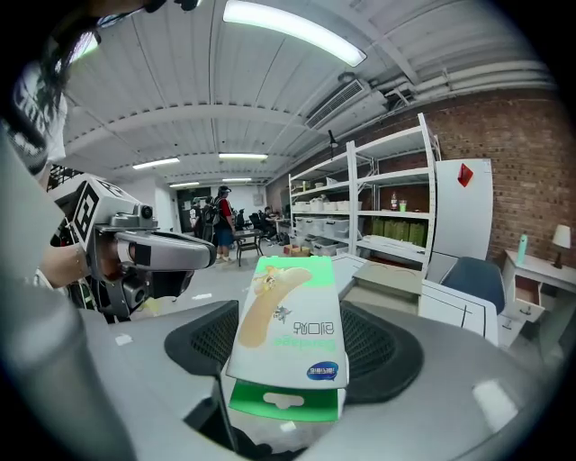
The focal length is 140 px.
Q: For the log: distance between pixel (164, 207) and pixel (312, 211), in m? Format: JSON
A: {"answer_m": 5.46}
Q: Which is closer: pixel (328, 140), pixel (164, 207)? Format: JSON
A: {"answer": "pixel (328, 140)"}
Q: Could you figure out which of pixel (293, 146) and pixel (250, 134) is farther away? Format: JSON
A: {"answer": "pixel (293, 146)"}
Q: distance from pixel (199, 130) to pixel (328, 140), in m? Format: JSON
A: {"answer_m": 2.83}
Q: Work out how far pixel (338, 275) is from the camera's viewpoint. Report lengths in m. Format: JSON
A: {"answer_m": 0.57}
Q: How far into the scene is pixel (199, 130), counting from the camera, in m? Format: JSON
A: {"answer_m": 2.10}
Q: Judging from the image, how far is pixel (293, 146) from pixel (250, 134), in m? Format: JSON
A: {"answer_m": 1.31}
